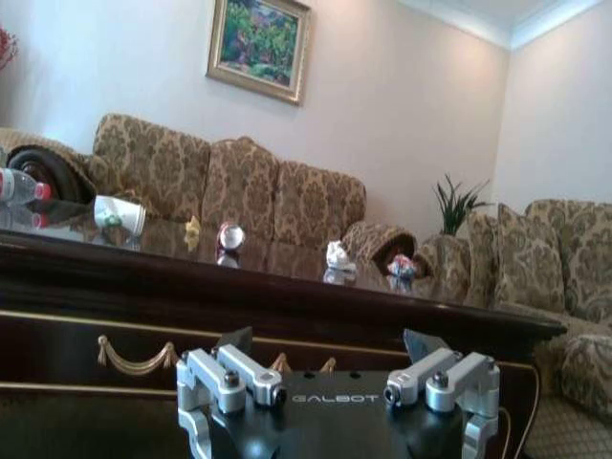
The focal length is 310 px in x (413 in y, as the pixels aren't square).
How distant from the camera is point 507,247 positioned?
1.676m

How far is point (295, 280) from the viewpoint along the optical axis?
2.089ft

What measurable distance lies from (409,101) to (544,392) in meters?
2.350

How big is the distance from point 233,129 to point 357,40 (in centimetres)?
131.3

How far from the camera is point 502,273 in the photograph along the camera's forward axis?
1658 millimetres

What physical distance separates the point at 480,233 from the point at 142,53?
263.2cm

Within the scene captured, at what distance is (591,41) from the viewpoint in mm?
2640

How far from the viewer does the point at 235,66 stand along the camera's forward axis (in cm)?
264.2

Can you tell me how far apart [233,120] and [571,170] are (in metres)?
2.898

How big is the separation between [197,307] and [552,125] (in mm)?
3413

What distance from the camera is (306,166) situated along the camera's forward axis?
257.4 cm

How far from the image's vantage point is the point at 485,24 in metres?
3.250

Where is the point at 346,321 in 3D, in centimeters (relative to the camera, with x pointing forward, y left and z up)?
(68.5, -8.0, -14.6)

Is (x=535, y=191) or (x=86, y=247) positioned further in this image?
(x=535, y=191)

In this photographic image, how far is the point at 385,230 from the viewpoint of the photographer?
6.715 feet

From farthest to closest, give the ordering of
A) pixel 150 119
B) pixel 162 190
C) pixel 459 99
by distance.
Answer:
pixel 459 99
pixel 150 119
pixel 162 190

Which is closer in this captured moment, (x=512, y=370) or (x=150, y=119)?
(x=512, y=370)

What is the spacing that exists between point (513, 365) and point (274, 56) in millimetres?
2512

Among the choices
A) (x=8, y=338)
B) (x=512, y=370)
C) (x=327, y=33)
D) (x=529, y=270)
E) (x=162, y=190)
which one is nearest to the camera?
(x=8, y=338)

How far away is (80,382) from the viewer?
1.853ft

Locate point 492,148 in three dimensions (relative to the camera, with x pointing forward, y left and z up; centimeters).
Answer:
(334.5, -196.6, 68.4)

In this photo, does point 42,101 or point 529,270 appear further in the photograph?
point 42,101

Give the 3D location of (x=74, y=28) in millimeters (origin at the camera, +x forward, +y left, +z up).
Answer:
(2324, 1782, 1157)
